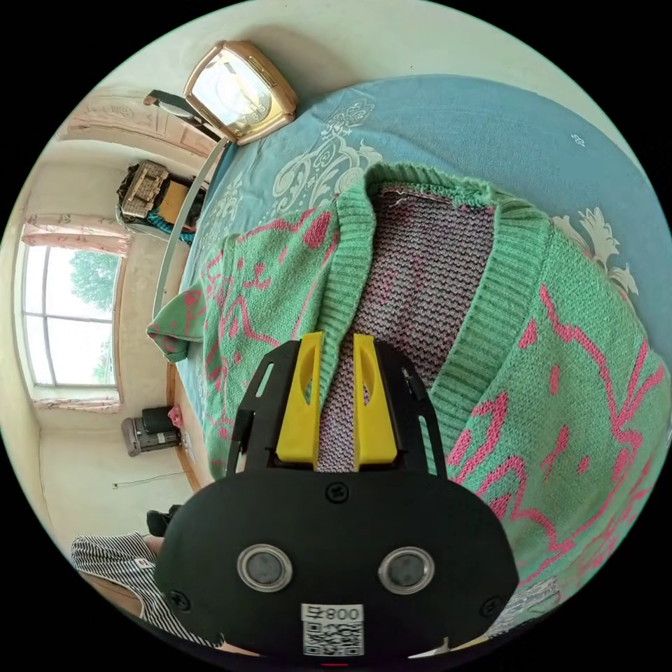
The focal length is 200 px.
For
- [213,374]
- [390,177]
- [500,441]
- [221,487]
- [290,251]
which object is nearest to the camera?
[221,487]

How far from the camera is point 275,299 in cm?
26.4

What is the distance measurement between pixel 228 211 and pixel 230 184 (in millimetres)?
153

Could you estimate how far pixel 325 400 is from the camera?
0.21m

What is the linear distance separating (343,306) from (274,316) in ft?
0.37

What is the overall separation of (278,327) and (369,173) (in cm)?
21.7

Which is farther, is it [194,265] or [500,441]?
[194,265]

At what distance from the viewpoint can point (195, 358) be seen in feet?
1.59

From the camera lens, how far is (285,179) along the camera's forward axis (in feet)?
0.99

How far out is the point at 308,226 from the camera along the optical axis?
0.714ft

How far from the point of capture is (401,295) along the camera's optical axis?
175mm

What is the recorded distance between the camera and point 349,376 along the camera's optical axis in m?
0.20

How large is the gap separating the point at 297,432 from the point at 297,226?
25.0 centimetres

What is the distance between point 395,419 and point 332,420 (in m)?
0.15

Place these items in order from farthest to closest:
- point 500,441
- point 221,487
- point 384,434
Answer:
point 500,441 > point 384,434 > point 221,487

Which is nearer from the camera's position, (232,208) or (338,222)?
(338,222)

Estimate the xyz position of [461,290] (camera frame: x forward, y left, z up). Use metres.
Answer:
(0.145, -0.104, 0.043)

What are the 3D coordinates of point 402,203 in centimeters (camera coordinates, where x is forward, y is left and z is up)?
(16.6, -6.4, 14.0)

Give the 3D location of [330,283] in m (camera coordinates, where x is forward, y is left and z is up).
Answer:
(0.214, 0.010, 0.065)

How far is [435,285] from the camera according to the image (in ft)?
0.52

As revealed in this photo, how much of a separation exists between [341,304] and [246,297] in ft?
0.59

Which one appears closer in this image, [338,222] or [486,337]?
[486,337]

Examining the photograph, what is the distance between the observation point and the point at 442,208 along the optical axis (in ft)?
0.48
